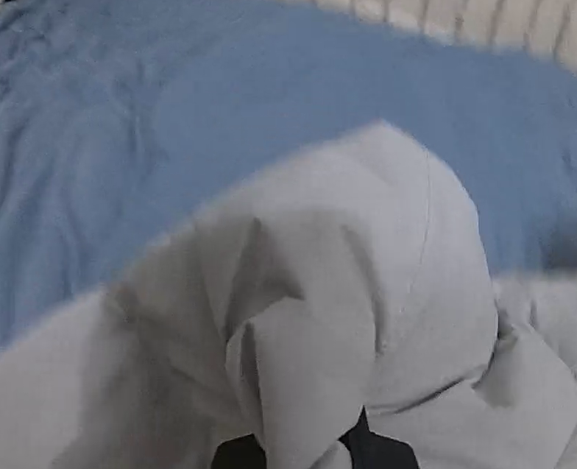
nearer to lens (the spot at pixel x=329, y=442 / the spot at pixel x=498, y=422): the spot at pixel x=329, y=442
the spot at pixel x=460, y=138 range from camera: 0.551 m
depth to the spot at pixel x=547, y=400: 0.144 m
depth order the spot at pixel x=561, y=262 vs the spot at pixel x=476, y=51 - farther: the spot at pixel x=476, y=51
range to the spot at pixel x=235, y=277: 0.123 m
